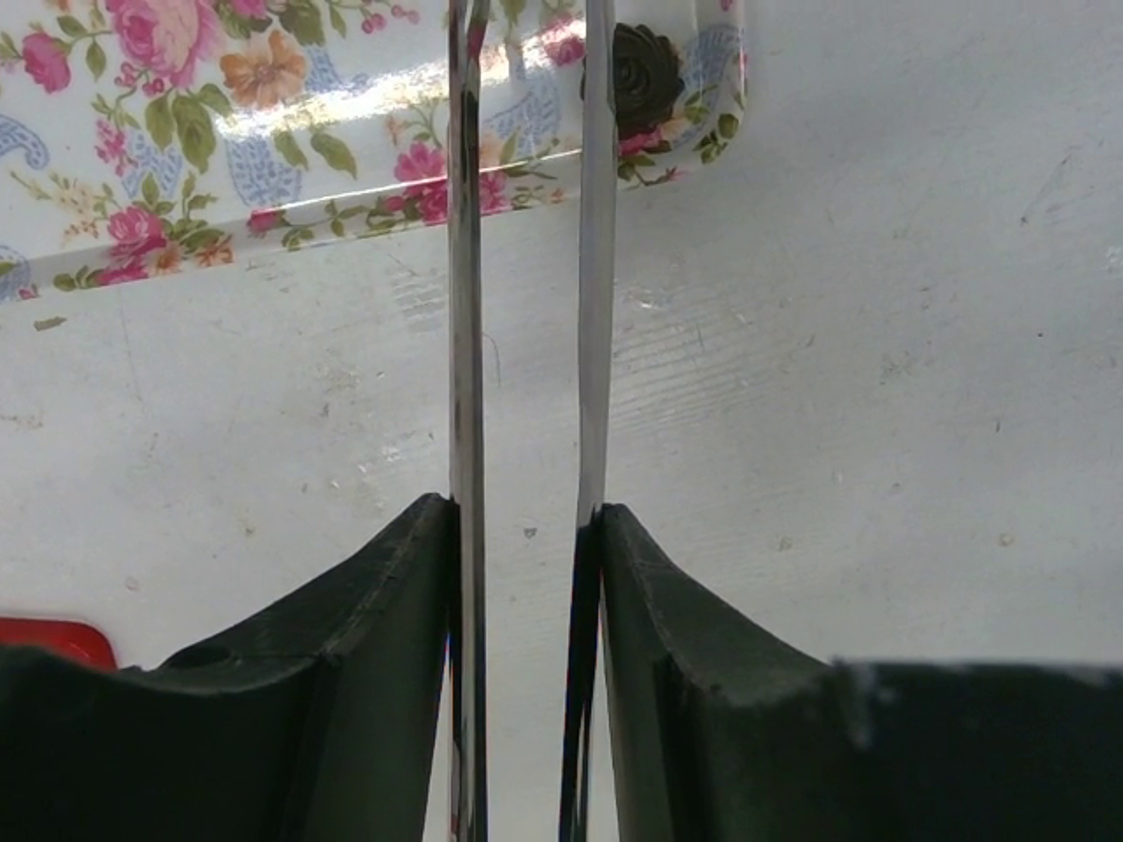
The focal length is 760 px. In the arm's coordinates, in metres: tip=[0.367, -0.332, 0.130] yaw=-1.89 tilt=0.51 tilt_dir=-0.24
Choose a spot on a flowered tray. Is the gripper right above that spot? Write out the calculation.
Flowered tray: at (83, 144)
Going straight down, the gripper lands at: (557, 353)
Offset right in the image ≈ -0.148 m
Offset up in the image ≈ 0.067 m
Image right, in the arm's axes = (cos(yaw), sin(yaw)) = (cos(-1.89), sin(-1.89)) = (-0.314, -0.949)
Image up, in the arm's axes = (-sin(yaw), cos(yaw)) = (0.949, -0.314)
Move = offset right · image right + offset up · image up = -0.148 · (-0.314, -0.949) + 0.067 · (0.949, -0.314) = (0.110, 0.119) m
Target = tip + move = (0.367, -0.332) + (0.110, 0.119) = (0.477, -0.213) m
Distance to move = √(0.110² + 0.119²) = 0.162 m
Lined up (within 0.02 m)? 0.162 ≥ 0.02, so no
